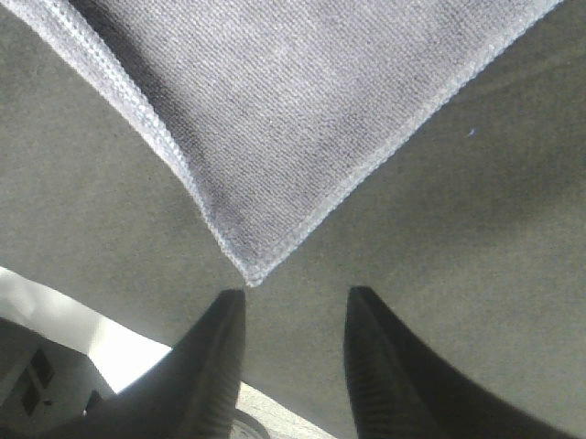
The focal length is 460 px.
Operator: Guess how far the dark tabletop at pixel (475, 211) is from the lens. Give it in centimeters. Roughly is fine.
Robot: Roughly 17 cm.
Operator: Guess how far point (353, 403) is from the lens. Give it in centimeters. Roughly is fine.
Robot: Roughly 11 cm.
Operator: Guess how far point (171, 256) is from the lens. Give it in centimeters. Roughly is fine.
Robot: Roughly 19 cm.
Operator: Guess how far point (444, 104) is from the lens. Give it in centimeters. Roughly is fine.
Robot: Roughly 15 cm.
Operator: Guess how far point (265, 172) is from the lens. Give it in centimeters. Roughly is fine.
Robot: Roughly 17 cm.
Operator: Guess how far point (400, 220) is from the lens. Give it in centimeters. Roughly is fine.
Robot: Roughly 18 cm.
